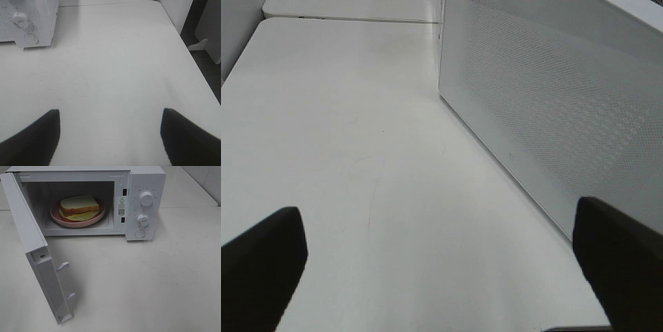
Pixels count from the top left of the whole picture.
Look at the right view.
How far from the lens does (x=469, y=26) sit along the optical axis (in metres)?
0.417

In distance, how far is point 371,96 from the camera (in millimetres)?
545

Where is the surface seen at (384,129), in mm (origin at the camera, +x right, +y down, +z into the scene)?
(-83, -32, 498)

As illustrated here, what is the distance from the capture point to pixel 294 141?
473 mm

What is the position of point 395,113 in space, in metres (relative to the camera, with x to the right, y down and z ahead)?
(-0.070, -0.058, 0.522)

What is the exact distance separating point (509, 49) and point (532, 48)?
3.5 centimetres

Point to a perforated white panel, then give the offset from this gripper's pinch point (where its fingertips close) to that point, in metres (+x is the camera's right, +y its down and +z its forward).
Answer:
(552, 104), offset (0.110, -0.078, 0.216)

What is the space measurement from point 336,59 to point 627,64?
488 mm

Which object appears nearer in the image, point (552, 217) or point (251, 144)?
point (552, 217)

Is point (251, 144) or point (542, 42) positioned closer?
point (542, 42)

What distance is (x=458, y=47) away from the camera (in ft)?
1.491

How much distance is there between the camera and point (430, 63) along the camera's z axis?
61.3cm

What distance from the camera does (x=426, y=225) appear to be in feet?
1.303

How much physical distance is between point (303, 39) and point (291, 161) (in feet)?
0.984

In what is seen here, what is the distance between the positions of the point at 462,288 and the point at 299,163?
260mm

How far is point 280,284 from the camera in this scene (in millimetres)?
104

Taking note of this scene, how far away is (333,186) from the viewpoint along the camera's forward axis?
42.7 centimetres

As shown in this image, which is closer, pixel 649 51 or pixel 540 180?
pixel 649 51
